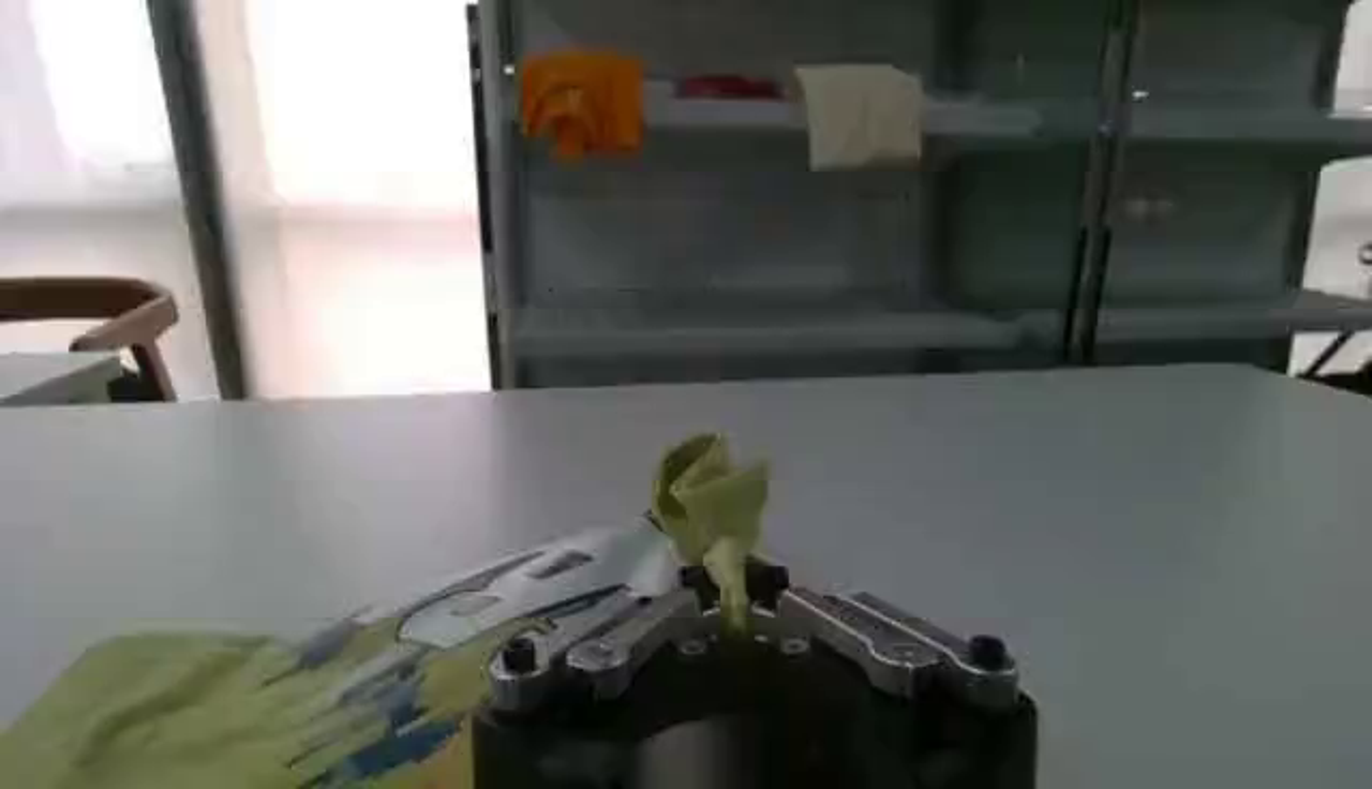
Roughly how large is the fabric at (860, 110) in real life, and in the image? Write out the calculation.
Actual size ≈ 15.4 cm
Endpoints: (860, 65), (860, 166)
Size in the image = 166 - 65 = 101 px
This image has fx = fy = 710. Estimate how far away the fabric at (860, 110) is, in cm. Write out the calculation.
Depth = focal length * actual size / size in the image = 710 * 15.4 / 101 = 108.3 cm
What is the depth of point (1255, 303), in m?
1.522
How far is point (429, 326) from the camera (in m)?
1.672
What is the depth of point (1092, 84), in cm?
110.8
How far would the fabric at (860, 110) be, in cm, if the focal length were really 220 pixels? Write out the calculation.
Depth = focal length * actual size / size in the image = 220 * 15.4 / 101 = 33.5 cm
